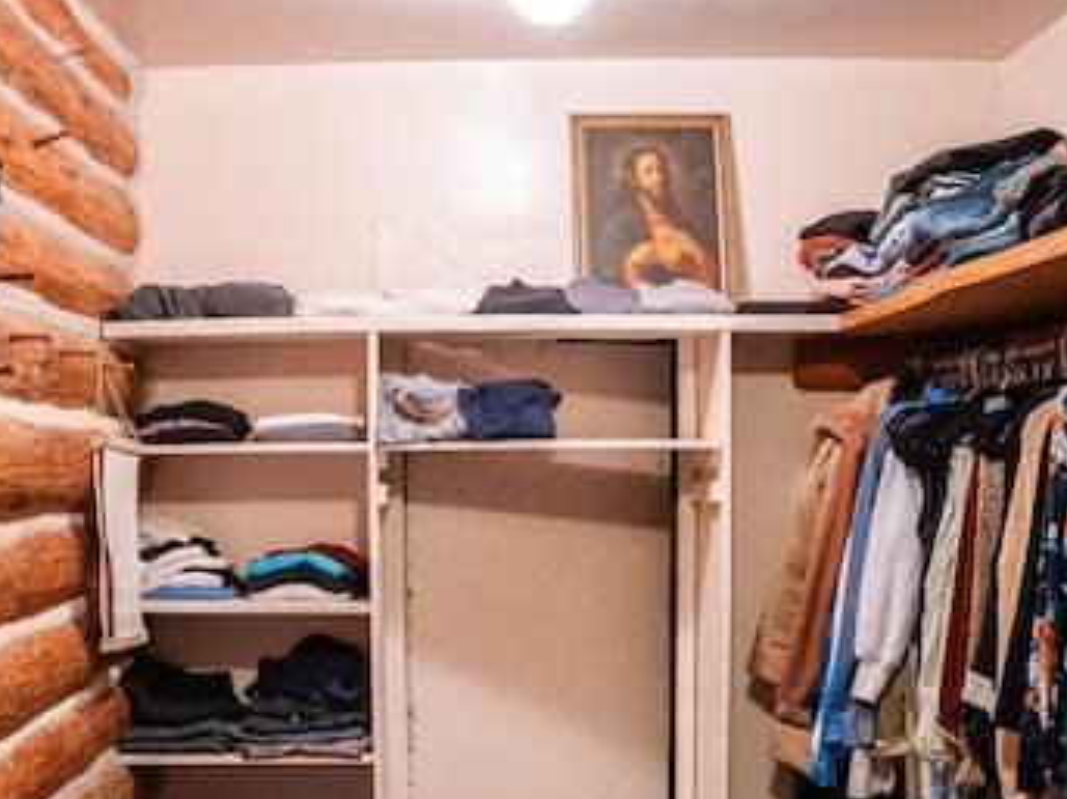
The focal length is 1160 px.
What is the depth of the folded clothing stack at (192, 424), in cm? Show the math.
Opposite edges: (132, 424), (251, 420)
Actual span ≈ 30.3 cm
Span in pixels = sqrt((251 - 132)^2 + (424 - 420)^2) = 119 px
Depth = focal length * actual span / span in pixels = 1160 * 30.3 / 119 = 295.4 cm
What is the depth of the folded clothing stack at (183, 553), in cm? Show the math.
Opposite edges: (141, 580), (240, 580)
Actual span ≈ 25.6 cm
Span in pixels = 240 - 141 = 99 px
Depth = focal length * actual span / span in pixels = 1160 * 25.6 / 99 = 300.0 cm
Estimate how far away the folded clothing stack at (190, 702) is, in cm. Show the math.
Opposite edges: (125, 701), (243, 701)
Actual span ≈ 30.6 cm
Span in pixels = 243 - 125 = 118 px
Depth = focal length * actual span / span in pixels = 1160 * 30.6 / 118 = 300.8 cm
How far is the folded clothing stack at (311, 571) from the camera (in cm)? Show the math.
Opposite edges: (242, 568), (368, 572)
Actual span ≈ 32.5 cm
Span in pixels = sqrt((368 - 242)^2 + (572 - 568)^2) = 126 px
Depth = focal length * actual span / span in pixels = 1160 * 32.5 / 126 = 299.2 cm
